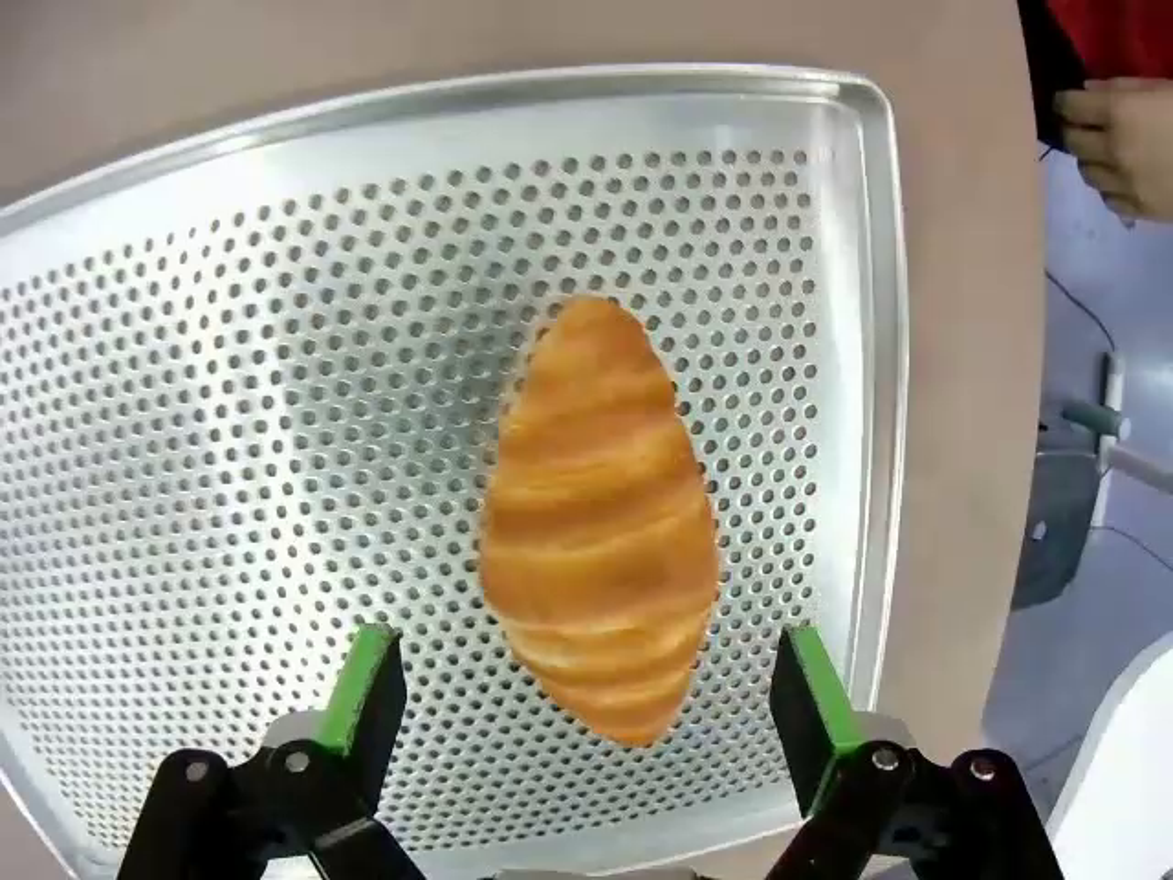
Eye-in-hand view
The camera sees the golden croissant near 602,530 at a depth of 16.7 centimeters.
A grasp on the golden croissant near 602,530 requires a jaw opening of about 6.4 centimeters.
